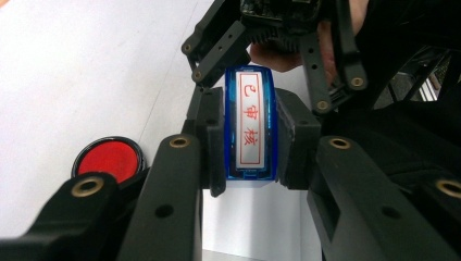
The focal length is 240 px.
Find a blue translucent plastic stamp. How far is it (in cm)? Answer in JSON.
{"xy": [250, 133], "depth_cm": 10.1}
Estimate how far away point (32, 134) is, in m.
0.260
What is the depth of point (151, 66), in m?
0.328
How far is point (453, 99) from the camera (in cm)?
28.7
